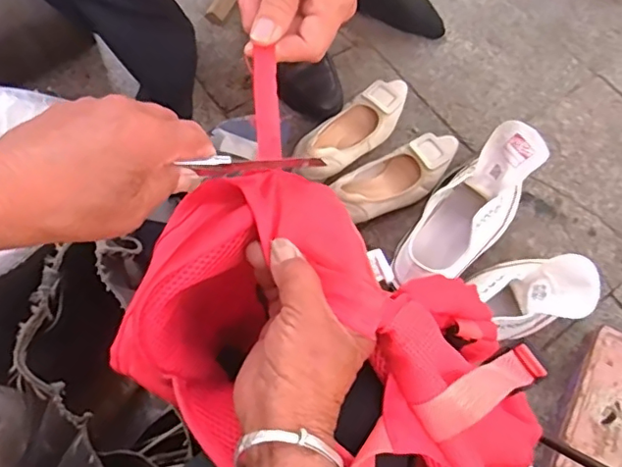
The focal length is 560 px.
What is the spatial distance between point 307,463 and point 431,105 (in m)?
0.762

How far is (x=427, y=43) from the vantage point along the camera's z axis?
98.6cm

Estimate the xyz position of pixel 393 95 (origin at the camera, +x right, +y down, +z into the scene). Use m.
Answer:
(0.129, -0.215, 0.881)

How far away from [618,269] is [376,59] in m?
0.507

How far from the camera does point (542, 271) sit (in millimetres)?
736

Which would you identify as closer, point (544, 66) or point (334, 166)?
point (334, 166)

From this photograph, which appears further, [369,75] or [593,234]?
[369,75]

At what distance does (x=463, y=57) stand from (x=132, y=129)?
2.714ft

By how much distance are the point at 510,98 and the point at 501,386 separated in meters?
0.704

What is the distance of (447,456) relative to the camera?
33.7 cm

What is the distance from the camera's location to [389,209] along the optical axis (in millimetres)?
828

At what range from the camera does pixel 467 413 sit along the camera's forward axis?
1.072 ft

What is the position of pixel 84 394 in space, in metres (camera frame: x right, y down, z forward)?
(-0.252, 0.180, 0.628)

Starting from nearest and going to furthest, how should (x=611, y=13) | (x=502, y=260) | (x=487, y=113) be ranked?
1. (x=502, y=260)
2. (x=487, y=113)
3. (x=611, y=13)

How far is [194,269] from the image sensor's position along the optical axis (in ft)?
1.107

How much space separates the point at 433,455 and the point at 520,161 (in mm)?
526

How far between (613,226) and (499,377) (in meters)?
0.604

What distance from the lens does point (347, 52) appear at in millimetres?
971

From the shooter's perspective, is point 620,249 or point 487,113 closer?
point 620,249

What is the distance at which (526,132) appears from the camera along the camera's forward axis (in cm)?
75.5

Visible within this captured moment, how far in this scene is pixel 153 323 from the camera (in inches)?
13.31

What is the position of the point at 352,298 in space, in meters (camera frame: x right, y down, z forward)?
(0.024, 0.037, 0.324)

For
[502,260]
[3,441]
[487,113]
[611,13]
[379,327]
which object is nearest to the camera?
[379,327]
